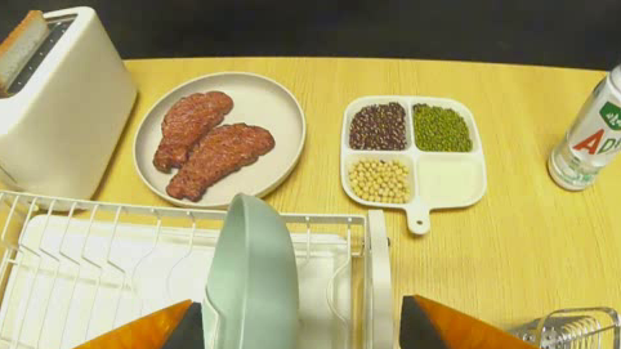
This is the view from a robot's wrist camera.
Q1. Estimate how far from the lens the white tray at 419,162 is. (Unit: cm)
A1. 43.7

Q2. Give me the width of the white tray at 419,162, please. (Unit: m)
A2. 0.158

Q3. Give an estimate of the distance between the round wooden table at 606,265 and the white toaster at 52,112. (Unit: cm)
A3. 58.8

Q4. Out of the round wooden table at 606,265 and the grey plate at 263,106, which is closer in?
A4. round wooden table

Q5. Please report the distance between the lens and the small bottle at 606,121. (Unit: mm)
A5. 323

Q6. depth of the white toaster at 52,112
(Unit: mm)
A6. 358

